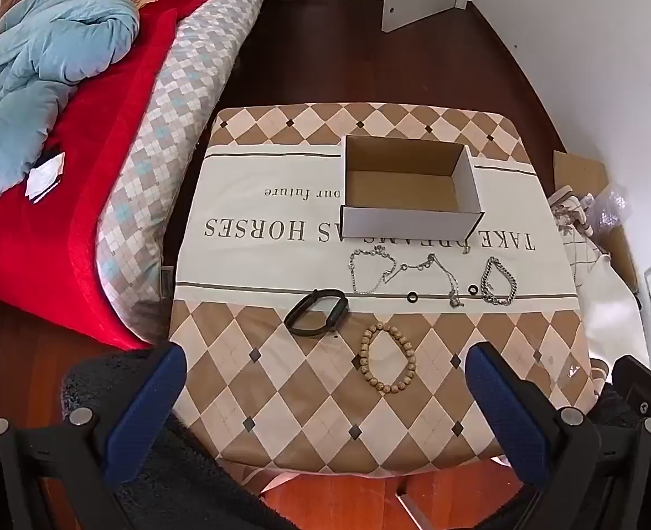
The distance from the camera to the cloth-covered table near (x=300, y=401) is 36.8 centimetres.
The z-distance from the camera to the black wristband near (x=318, y=312) is 41.1 centimetres.
The camera is separated from the bed near (x=62, y=134) by 50.3 centimetres.
Along the camera's viewing axis, the spot at pixel (x=182, y=194) is 59.7 centimetres out.
From the lens, the pendant near (x=454, y=300) is about 40.9 centimetres away.
The actual distance between the spot at pixel (x=473, y=93) and the black wristband near (x=318, y=312) is close to 135.8 centimetres.
The spot at pixel (x=41, y=304) lies at roughly 53.0 centimetres from the camera.
